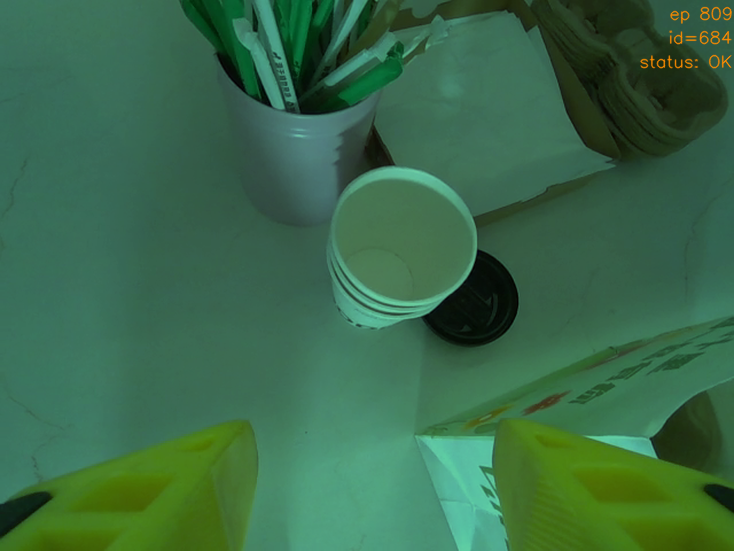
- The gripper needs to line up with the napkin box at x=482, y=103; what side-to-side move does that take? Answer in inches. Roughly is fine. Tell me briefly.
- Roughly 4 inches right for the napkin box at x=482, y=103.
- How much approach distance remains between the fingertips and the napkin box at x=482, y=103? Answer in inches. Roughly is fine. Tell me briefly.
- Roughly 16 inches.
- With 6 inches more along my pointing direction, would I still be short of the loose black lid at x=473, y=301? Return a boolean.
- True
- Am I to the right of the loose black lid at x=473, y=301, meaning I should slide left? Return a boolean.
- False
